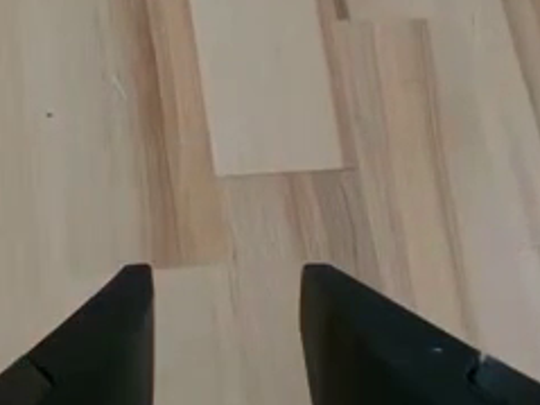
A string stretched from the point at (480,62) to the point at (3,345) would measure 0.18 meters.
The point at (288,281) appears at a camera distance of 0.22 meters.
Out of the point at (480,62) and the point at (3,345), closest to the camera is the point at (3,345).
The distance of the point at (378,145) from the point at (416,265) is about 0.04 meters.
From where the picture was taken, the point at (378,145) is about 0.24 meters away.
